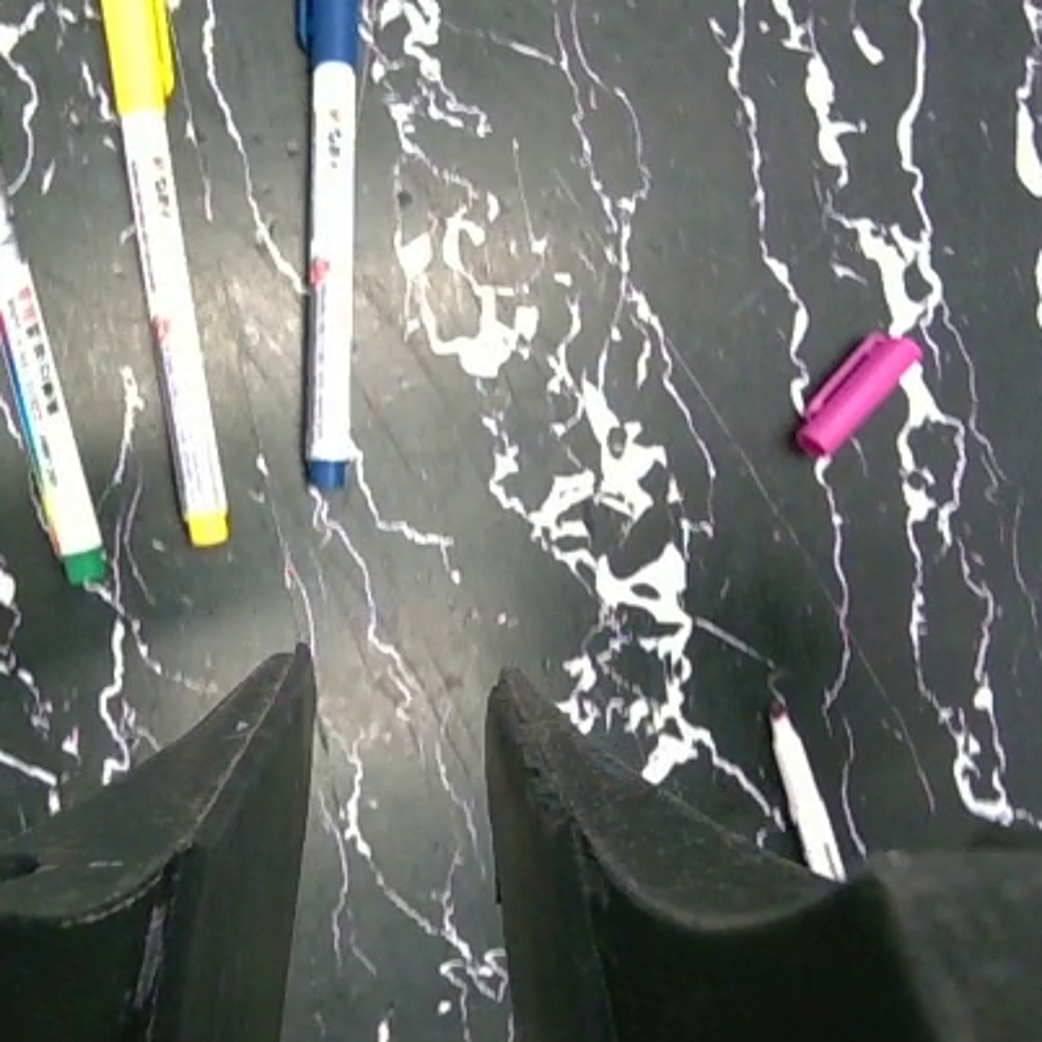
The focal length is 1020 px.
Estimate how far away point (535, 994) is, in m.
0.09
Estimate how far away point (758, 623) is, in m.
0.30
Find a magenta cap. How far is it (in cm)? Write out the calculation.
Location: (882, 358)
Opposite edges: (802, 449), (902, 338)
Apparent size = √((902 - 802)² + (449 - 338)²) = 149 px
True size ≈ 4.3 cm
Distance from the camera = focal length · true size / apparent size = 1020 · 4.3 / 149 = 29.4 cm
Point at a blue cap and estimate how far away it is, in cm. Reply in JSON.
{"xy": [325, 22], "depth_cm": 23.8}
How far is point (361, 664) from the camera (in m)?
0.27
